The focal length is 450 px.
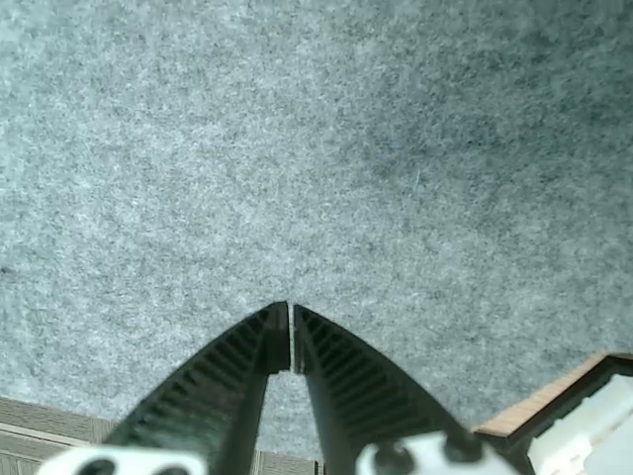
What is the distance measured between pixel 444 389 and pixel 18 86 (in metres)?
0.23

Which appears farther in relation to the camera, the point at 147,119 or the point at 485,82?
the point at 147,119

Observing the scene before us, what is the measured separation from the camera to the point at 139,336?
0.22 metres

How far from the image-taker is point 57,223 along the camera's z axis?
0.673 ft

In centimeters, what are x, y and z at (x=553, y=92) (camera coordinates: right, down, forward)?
(8.5, -5.2, 16.0)

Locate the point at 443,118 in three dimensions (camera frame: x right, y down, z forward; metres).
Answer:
(0.048, -0.045, 0.168)

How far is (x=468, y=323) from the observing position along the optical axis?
0.632 ft

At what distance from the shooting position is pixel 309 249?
0.19 metres

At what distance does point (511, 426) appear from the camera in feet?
0.68

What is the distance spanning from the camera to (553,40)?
15.5 centimetres

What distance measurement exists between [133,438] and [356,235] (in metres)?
0.12

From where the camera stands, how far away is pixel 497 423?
0.20 meters

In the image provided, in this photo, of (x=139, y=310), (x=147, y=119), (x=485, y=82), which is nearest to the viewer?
(x=485, y=82)

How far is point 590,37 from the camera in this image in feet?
0.50

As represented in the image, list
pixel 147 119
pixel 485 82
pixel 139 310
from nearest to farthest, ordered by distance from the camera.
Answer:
pixel 485 82 < pixel 147 119 < pixel 139 310

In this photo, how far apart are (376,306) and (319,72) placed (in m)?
0.10

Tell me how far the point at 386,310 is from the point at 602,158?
101mm

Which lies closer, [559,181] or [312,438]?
[559,181]

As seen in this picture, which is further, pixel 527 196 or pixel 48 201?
pixel 48 201

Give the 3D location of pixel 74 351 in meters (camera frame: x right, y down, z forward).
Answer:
(-0.121, 0.057, 0.226)

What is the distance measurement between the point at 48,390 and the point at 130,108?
0.16m

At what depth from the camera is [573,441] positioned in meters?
0.19

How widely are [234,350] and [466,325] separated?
0.392ft
